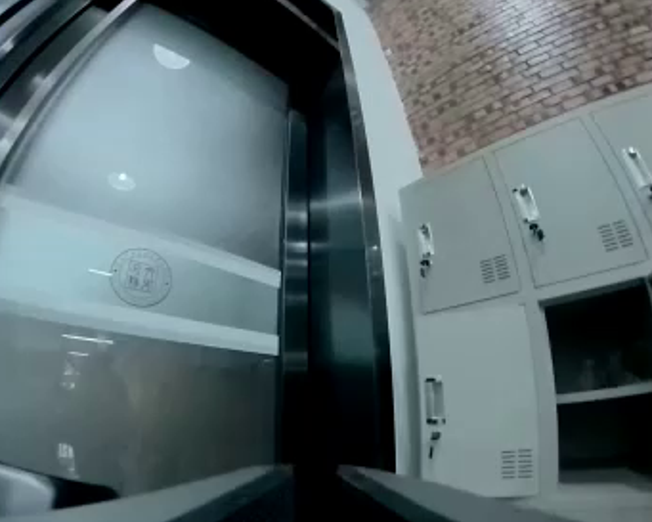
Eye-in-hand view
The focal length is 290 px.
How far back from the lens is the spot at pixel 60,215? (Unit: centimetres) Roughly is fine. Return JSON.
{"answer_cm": 46}
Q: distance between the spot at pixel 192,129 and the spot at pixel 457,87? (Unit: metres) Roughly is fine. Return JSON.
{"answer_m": 1.45}
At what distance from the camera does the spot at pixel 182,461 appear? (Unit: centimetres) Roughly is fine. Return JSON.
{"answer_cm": 44}
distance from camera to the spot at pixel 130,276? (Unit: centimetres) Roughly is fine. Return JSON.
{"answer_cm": 51}
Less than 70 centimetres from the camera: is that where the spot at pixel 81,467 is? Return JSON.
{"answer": true}
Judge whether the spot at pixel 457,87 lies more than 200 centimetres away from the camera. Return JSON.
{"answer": false}
